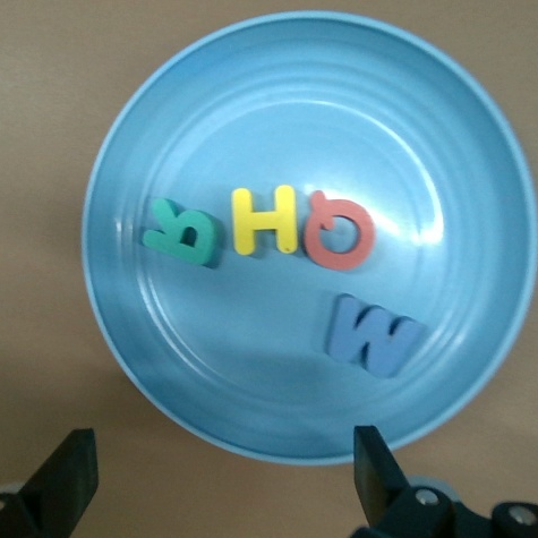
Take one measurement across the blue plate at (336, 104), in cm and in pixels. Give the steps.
True span ~ 19.6 cm
Edge pixels: (83, 237), (537, 237)
Span in pixels = 537 - 83 = 454 px
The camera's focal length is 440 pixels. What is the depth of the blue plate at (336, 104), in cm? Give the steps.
Distance from the camera = focal length * true span / span in pixels = 440 * 19.6 / 454 = 19.0 cm
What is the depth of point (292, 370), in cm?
21.6
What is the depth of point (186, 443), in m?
0.24
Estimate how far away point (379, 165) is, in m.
0.20
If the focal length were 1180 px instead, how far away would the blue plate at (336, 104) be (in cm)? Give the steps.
Distance from the camera = focal length * true span / span in pixels = 1180 * 19.6 / 454 = 50.9 cm
